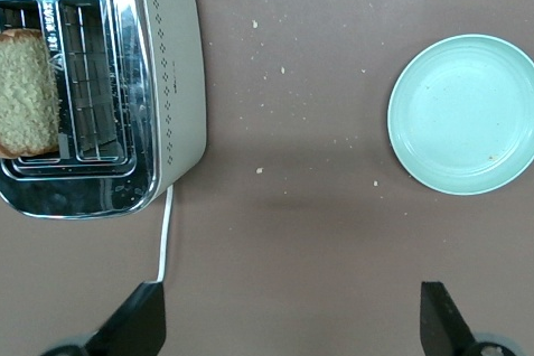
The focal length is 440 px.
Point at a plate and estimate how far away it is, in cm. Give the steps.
Pixel: (468, 110)
Edge pixels: (468, 35), (468, 194)
Size in pixels = 194 - 35 = 159 px
Actual size ≈ 19.8 cm
Depth = focal length * actual size / size in pixels = 440 * 19.8 / 159 = 54.8 cm
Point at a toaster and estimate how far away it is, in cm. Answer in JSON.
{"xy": [114, 15], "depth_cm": 35.4}
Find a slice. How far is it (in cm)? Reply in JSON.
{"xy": [8, 85], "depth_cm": 34.1}
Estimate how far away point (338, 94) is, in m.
0.54
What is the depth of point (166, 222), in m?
0.57
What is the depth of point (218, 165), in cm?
56.0
